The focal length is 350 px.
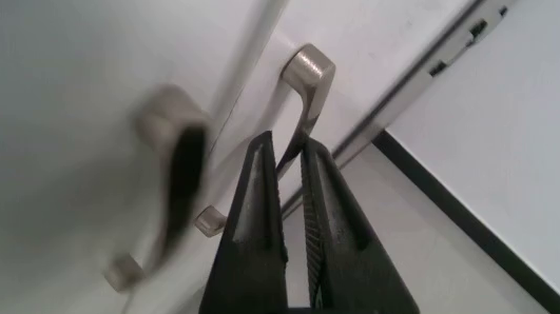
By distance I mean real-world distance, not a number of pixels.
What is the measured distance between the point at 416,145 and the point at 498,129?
0.655 ft

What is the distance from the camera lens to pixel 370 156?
3.384 feet

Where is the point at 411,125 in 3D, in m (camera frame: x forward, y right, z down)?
(0.955, 0.356, -0.085)

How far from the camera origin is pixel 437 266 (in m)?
0.92

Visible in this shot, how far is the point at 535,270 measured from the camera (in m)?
0.91

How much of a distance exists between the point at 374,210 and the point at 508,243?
1.175 feet

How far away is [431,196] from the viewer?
99.6 centimetres

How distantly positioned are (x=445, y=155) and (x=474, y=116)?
129mm

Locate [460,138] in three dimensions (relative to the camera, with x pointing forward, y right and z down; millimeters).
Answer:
(897, 457, -47)

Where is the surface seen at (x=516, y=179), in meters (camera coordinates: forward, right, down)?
(0.862, 0.574, 0.055)

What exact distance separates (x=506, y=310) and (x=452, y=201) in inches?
11.37

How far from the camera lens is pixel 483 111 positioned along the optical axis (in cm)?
83.7

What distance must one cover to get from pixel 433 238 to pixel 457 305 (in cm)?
17.0

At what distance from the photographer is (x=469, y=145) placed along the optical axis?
88.9cm

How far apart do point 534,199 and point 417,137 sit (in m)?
0.30

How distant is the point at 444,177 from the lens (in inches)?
38.01

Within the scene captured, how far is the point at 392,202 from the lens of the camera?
0.98m

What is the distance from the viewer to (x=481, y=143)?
87.3 cm
